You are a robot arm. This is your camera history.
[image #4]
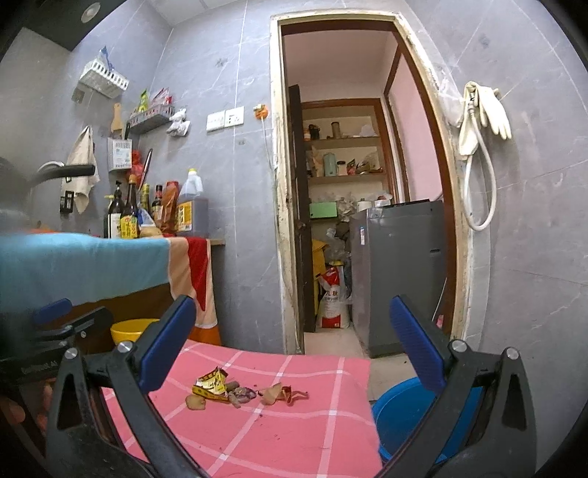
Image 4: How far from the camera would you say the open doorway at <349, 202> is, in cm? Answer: The distance from the camera to the open doorway at <349, 202> comes out to 194.5cm.
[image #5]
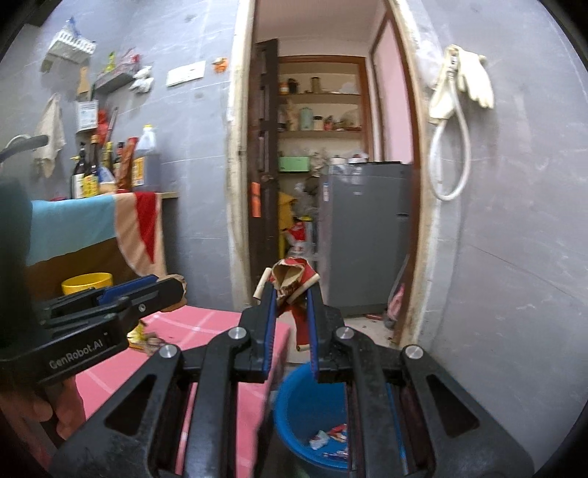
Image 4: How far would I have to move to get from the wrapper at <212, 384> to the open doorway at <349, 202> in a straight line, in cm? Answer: The distance from the wrapper at <212, 384> to the open doorway at <349, 202> is 186.0cm.
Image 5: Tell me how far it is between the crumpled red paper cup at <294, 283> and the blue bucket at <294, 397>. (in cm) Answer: As the crow flies, the crumpled red paper cup at <294, 283> to the blue bucket at <294, 397> is 34.6cm.
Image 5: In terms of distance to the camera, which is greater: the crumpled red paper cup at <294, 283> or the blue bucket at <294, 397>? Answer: Ranking the crumpled red paper cup at <294, 283> and the blue bucket at <294, 397> by depth, the farther comes out as the blue bucket.
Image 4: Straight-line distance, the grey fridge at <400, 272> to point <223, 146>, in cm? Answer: In the real scene, the grey fridge at <400, 272> and point <223, 146> are separated by 103.3cm, point to point.
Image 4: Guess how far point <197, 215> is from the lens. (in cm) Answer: The distance between the lens and point <197, 215> is 67.3cm.
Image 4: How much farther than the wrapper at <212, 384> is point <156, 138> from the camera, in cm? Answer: Relative to the camera, point <156, 138> is deeper than the wrapper at <212, 384> by 62.3cm.
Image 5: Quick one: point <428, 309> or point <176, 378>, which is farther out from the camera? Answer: Between point <176, 378> and point <428, 309>, the one lying at greater depth is point <428, 309>.
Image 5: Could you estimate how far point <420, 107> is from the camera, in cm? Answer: The range from the camera to point <420, 107> is 64.5cm.
